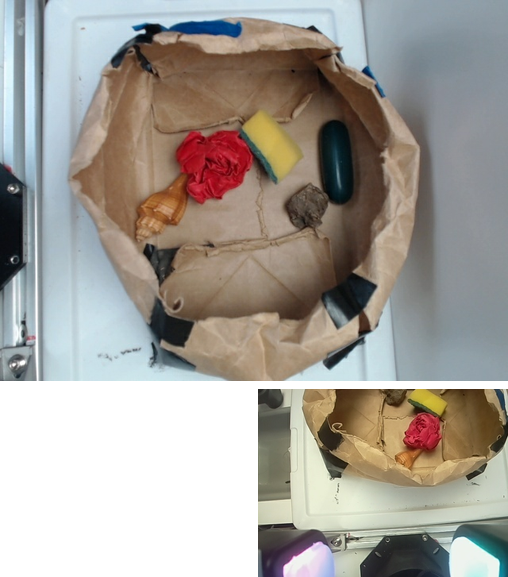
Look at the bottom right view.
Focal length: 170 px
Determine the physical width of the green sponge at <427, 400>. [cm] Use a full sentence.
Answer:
The real-world width of the green sponge at <427, 400> is close to 3.1 cm.
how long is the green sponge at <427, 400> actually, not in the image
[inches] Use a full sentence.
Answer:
The span of the green sponge at <427, 400> along its longest direction is 2.3 in.
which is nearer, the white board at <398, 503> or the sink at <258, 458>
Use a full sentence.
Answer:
Between the white board at <398, 503> and the sink at <258, 458>, the one closer to the camera is the white board.
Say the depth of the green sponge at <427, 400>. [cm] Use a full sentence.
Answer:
From the lens, the green sponge at <427, 400> is about 26.1 cm away.
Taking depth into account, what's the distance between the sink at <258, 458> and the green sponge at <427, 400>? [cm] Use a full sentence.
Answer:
From the sink at <258, 458> to the green sponge at <427, 400> it is 39.6 cm.
